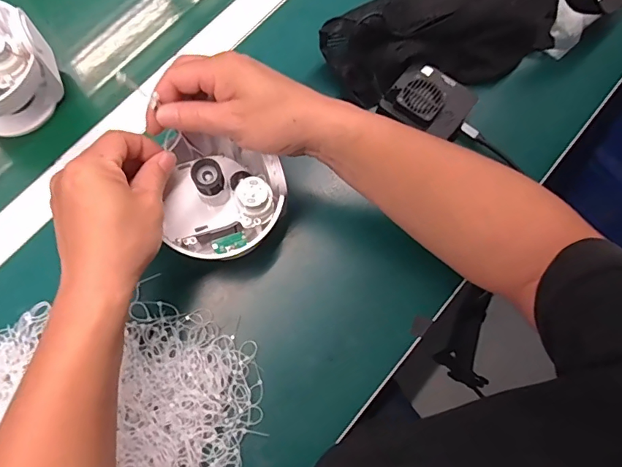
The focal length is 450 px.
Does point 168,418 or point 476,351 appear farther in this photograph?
point 476,351

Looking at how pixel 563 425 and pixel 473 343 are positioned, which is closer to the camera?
pixel 563 425

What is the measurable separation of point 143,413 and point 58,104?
337mm

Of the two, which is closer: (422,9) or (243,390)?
(243,390)

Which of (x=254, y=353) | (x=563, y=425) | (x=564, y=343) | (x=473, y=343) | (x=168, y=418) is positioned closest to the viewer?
(x=563, y=425)

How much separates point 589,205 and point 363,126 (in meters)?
0.951

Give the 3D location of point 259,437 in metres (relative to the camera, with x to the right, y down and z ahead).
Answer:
(-0.047, 0.180, 0.398)

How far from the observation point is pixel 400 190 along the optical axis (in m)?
0.355

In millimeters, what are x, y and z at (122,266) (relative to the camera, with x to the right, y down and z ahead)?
(-124, 21, 288)

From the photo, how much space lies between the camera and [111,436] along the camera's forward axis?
0.950 ft

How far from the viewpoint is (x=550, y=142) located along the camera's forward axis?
0.486m

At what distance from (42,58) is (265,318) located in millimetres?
324

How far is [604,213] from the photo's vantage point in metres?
1.060

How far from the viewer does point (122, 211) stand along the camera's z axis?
11.50 inches

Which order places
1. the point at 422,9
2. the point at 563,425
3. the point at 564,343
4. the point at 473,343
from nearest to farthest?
1. the point at 563,425
2. the point at 564,343
3. the point at 422,9
4. the point at 473,343

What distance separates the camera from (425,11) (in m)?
0.452

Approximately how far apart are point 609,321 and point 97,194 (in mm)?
331

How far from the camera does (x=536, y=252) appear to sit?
34.4 centimetres

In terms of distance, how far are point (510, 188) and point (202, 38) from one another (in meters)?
0.387

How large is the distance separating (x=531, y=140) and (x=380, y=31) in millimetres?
197

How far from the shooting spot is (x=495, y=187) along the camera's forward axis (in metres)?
0.345

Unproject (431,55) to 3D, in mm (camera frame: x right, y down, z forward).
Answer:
(118, -178, 459)

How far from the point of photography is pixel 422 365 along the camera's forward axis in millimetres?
611
